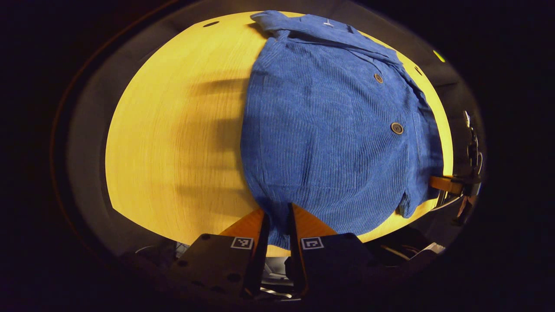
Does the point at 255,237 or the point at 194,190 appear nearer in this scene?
the point at 255,237

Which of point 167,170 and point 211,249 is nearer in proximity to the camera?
point 211,249

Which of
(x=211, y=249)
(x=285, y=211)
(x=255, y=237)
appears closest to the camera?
(x=211, y=249)

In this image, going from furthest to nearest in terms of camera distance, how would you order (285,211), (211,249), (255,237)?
(285,211) → (255,237) → (211,249)

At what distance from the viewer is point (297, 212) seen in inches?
4.67

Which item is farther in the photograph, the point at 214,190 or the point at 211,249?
the point at 214,190

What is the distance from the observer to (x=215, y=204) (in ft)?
0.47

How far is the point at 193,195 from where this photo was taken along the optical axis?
14.2cm

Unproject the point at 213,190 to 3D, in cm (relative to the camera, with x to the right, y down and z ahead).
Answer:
(-7.4, 4.1, 14.4)

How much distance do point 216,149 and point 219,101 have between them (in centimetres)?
7.0

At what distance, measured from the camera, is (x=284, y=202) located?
137 mm

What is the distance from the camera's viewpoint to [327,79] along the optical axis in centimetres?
15.4

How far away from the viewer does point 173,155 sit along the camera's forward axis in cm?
14.2

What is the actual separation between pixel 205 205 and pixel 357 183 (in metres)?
0.18

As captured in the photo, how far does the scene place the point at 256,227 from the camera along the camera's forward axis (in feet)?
0.32

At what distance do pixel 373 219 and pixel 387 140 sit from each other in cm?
12.7

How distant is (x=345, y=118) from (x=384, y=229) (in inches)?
8.47

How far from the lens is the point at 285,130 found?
0.480 feet

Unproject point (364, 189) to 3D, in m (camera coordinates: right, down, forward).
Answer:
(0.109, 0.043, 0.144)

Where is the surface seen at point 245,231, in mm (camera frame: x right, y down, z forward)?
(-24, 62, 90)

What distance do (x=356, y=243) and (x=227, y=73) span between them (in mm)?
247

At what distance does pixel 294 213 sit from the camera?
0.12 meters

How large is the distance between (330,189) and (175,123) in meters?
0.21
